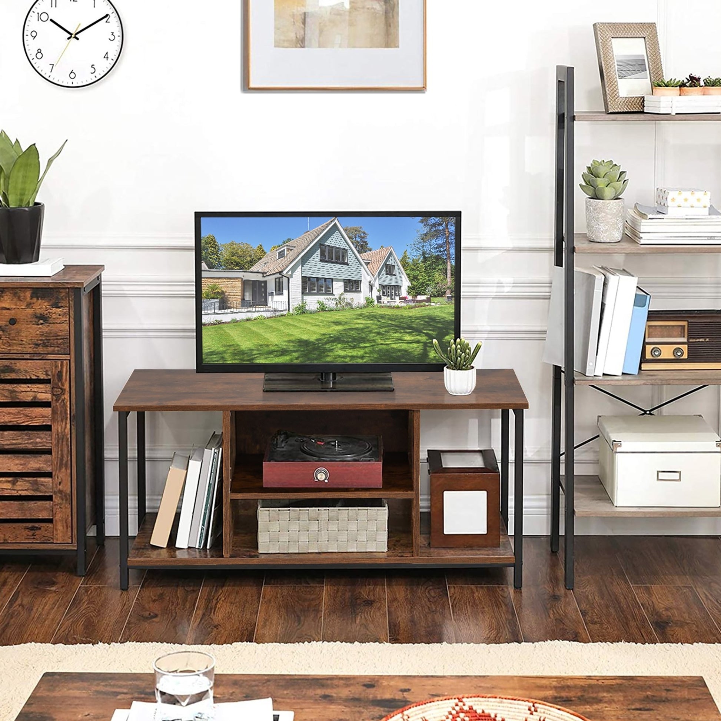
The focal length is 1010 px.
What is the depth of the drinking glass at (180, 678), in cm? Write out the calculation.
Opposite edges: (154, 678), (214, 678)
Physical size ≈ 9.4 cm
Size in the image = 214 - 154 = 60 px
Depth = focal length · physical size / size in the image = 1010 · 9.4 / 60 = 158.2 cm
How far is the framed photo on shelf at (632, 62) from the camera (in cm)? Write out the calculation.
Opposite edges: (624, 22), (636, 113)
Physical size ≈ 28.0 cm
Size in the image = √((636 - 624)² + (113 - 22)²) = 92 px
Depth = focal length · physical size / size in the image = 1010 · 28.0 / 92 = 307.4 cm
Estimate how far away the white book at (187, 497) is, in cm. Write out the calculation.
Opposite edges: (198, 448), (180, 549)
Physical size ≈ 32.0 cm
Size in the image = √((198 - 180)² + (549 - 448)²) = 103 px
Depth = focal length · physical size / size in the image = 1010 · 32.0 / 103 = 313.8 cm
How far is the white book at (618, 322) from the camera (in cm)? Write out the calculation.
Opposite edges: (622, 269), (618, 376)
Physical size ≈ 32.6 cm
Size in the image = √((622 - 618)² + (376 - 269)²) = 107 px
Depth = focal length · physical size / size in the image = 1010 · 32.6 / 107 = 307.7 cm
